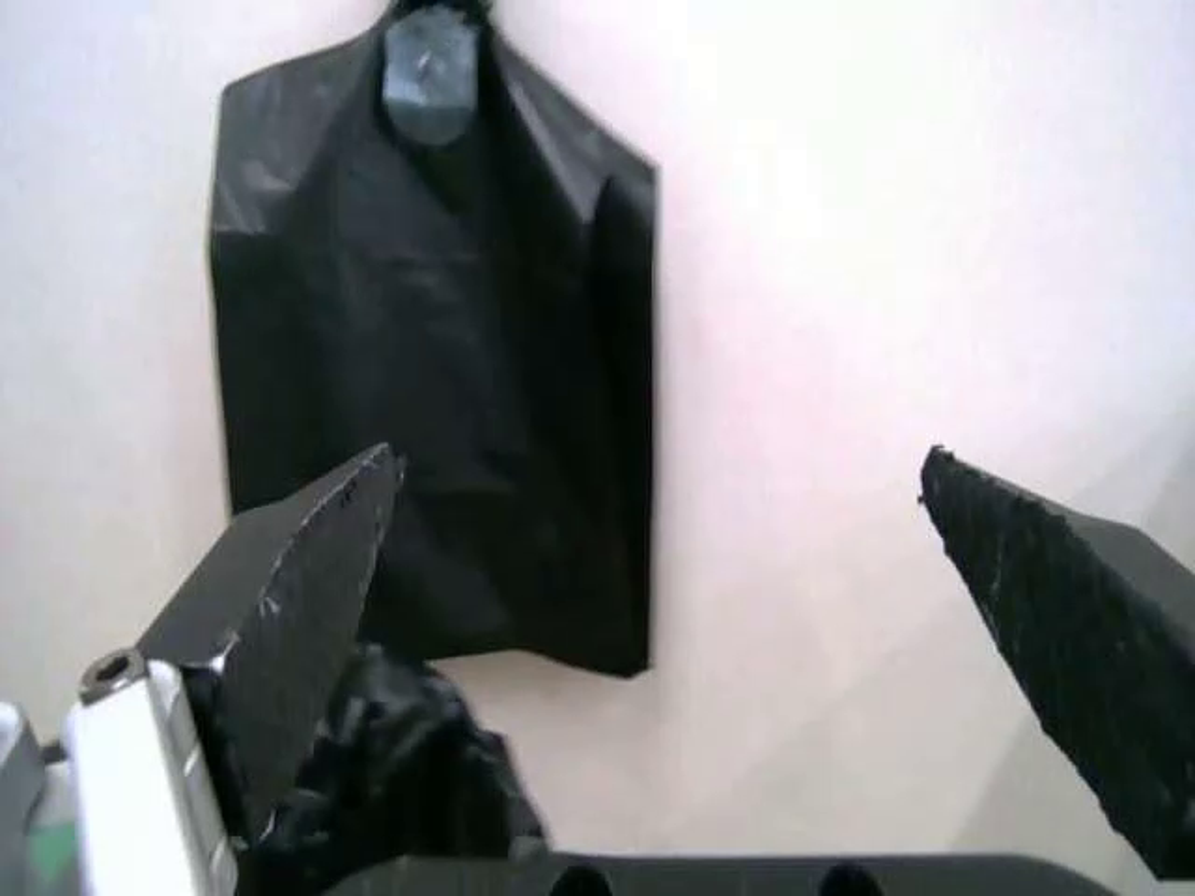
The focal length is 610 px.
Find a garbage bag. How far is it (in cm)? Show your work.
Location: (430, 297)
Edge pixels: (217, 333), (651, 339)
Size in the image = √((651 - 217)² + (339 - 333)²) = 434 px
Actual size ≈ 29.7 cm
Depth = focal length × actual size / size in the image = 610 × 29.7 / 434 = 41.7 cm
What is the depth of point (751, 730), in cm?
52.1
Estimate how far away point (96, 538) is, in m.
0.554
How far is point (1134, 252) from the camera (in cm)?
41.6
